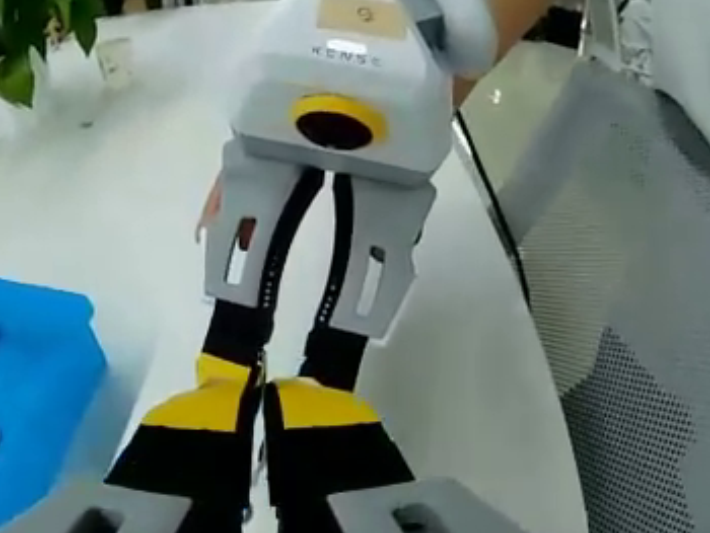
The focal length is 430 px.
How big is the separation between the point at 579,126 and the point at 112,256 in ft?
1.284

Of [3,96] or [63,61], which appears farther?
[63,61]

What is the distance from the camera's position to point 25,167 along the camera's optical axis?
392 mm

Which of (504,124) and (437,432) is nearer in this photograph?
(437,432)

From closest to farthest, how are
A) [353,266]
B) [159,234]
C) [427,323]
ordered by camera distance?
[353,266], [427,323], [159,234]

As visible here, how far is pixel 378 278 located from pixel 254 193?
2.28 inches

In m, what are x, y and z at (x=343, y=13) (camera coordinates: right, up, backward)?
(0.000, 0.069, -0.103)

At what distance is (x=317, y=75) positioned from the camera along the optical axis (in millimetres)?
103

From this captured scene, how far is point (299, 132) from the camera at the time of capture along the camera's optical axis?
0.124 m

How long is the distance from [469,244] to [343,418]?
0.272 m

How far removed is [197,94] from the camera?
1.885 ft

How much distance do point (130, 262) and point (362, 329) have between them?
0.225 m

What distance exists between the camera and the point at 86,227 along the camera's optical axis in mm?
323

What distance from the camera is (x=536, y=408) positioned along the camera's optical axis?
23.3cm

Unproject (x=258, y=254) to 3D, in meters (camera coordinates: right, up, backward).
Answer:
(-0.036, 0.004, -0.160)

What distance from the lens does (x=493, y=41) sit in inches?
4.58

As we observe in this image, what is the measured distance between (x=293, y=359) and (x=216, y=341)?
0.102 m

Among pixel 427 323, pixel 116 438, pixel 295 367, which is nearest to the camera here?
pixel 116 438

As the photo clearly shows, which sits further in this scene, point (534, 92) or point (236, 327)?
point (534, 92)

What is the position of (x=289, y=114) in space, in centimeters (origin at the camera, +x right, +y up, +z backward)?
(-1.8, 4.3, -11.6)

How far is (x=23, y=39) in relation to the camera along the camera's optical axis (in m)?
0.344

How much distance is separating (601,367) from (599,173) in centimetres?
14.2

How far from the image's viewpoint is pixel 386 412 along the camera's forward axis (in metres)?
0.231
